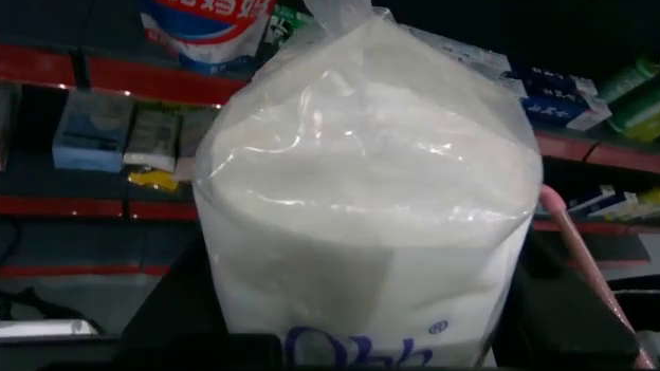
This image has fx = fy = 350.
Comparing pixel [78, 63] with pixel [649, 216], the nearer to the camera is pixel [78, 63].
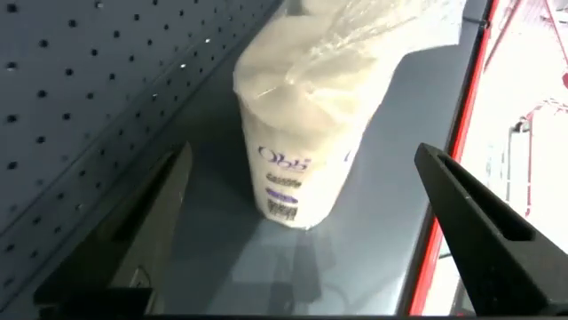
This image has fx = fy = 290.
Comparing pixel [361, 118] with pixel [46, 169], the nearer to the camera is pixel [361, 118].
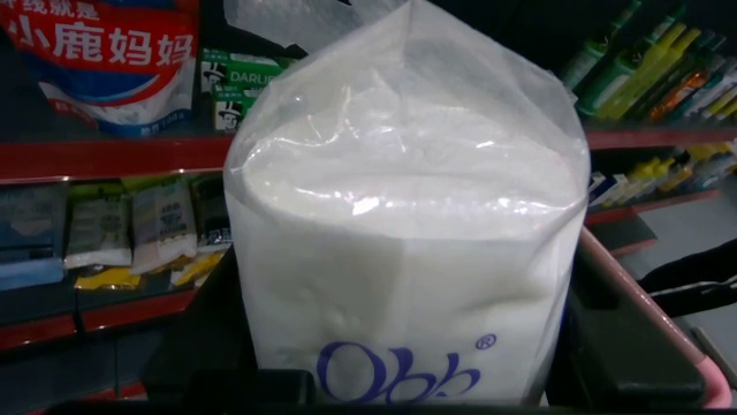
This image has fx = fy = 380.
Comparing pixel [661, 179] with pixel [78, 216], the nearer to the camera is pixel [78, 216].
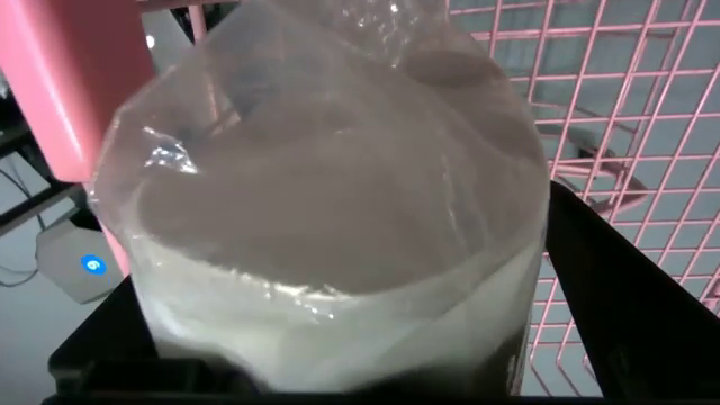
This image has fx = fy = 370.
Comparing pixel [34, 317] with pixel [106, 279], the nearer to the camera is pixel [106, 279].
